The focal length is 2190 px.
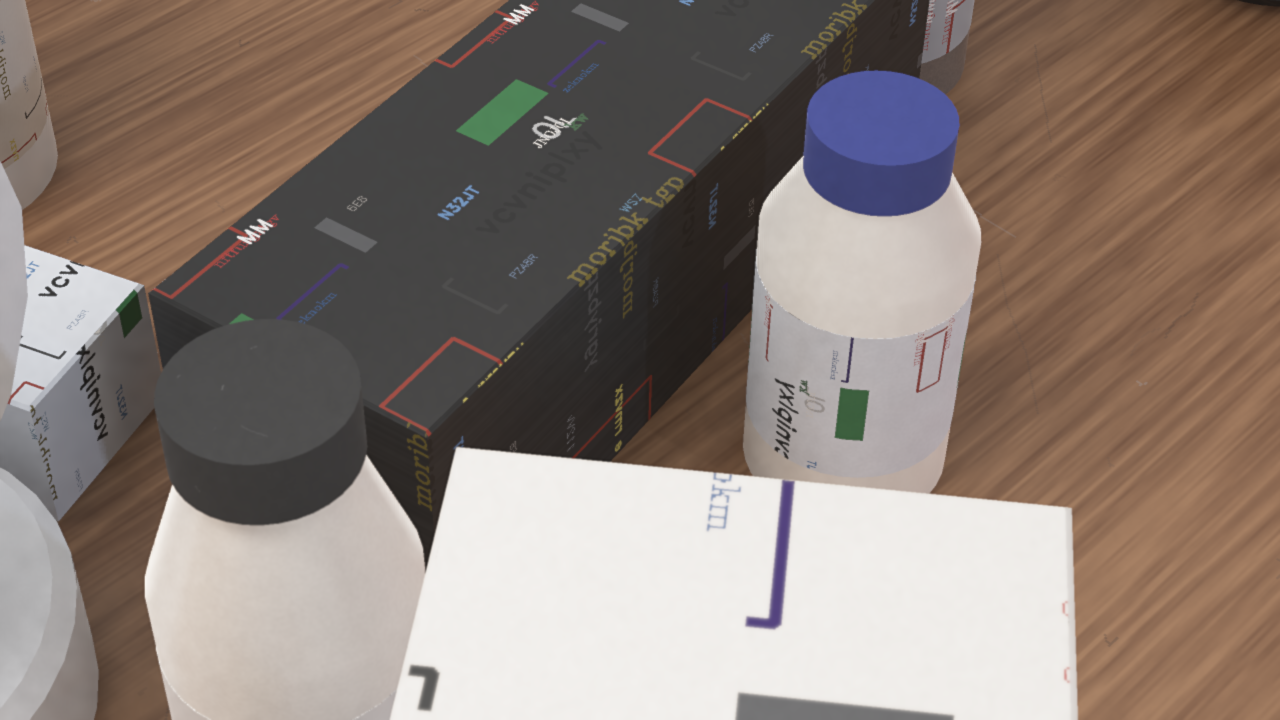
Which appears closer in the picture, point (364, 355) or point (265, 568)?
point (265, 568)

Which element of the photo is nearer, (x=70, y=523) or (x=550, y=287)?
(x=550, y=287)

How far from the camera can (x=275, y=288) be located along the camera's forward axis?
0.441 meters

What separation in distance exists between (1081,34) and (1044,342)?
0.127 meters

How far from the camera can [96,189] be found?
1.837 ft

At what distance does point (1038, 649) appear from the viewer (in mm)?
215

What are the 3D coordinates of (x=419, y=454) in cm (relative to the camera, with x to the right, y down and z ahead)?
(-4.2, 1.8, 41.9)

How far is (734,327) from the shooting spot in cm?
52.6

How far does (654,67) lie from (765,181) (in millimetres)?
37

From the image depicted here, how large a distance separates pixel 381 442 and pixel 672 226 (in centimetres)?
8.6

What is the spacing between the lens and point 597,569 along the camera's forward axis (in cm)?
22.1

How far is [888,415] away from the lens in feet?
1.510

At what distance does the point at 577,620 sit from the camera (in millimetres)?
216

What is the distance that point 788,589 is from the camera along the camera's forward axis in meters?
0.220

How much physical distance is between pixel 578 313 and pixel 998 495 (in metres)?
0.109

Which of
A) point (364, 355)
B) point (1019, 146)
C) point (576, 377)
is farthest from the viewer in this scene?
point (1019, 146)

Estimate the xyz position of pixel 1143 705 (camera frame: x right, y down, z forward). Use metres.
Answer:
(0.103, 0.071, 0.450)
